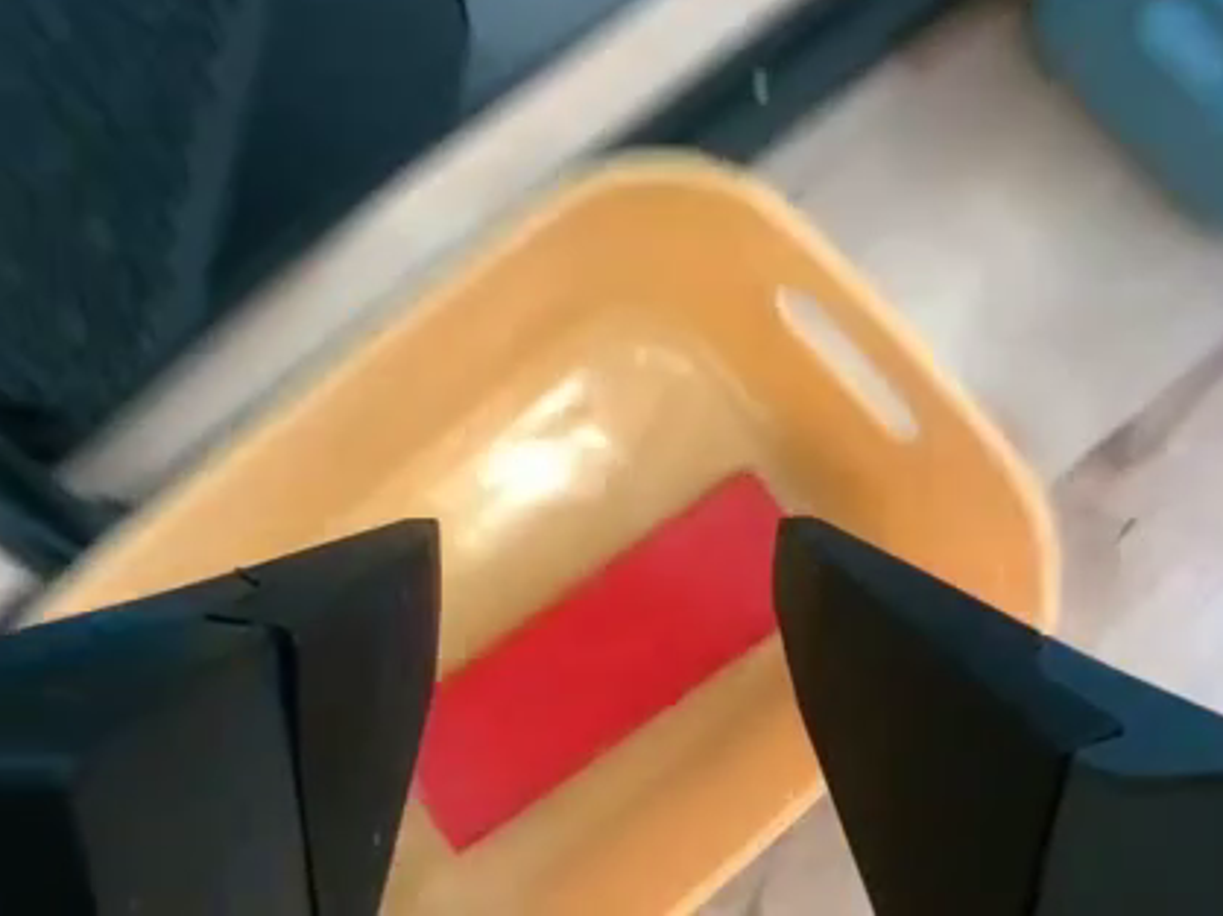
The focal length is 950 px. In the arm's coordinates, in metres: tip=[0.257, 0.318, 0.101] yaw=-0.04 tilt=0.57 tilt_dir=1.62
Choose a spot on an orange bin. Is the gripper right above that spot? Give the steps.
Orange bin: at (659, 346)
Where the gripper would land: (597, 585)
Offset right in the image ~ 0.015 m
Offset up in the image ~ 0.051 m
Image right, in the arm's axes = (cos(yaw), sin(yaw)) = (cos(-0.04), sin(-0.04)) = (0.999, -0.040)
Image up, in the arm's axes = (-sin(yaw), cos(yaw)) = (0.040, 0.999)
Move = offset right * image right + offset up * image up = 0.015 * (0.999, -0.040) + 0.051 * (0.040, 0.999) = (0.017, 0.050) m
New position = tip + move = (0.257, 0.318) + (0.017, 0.050) = (0.274, 0.368) m
Distance to move = sqrt(0.017**2 + 0.050**2) = 0.053 m
Lined up (within 0.02 m)? 0.053 >= 0.02, so no
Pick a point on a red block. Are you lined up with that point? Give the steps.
Red block: at (665, 618)
Where the gripper would land: (597, 585)
Offset right in the image ~ 0.013 m
Offset up in the image ~ -0.006 m
Image right, in the arm's axes = (cos(yaw), sin(yaw)) = (cos(-0.04), sin(-0.04)) = (0.999, -0.040)
Image up, in the arm's axes = (-sin(yaw), cos(yaw)) = (0.040, 0.999)
Move = offset right * image right + offset up * image up = 0.013 * (0.999, -0.040) + (-0.006) * (0.040, 0.999) = (0.013, -0.007) m
New position = tip + move = (0.257, 0.318) + (0.013, -0.007) = (0.270, 0.311) m
Distance to move = sqrt(0.013**2 + (-0.007)**2) = 0.015 m
Lined up (within 0.02 m)? 0.015 < 0.02, so yes
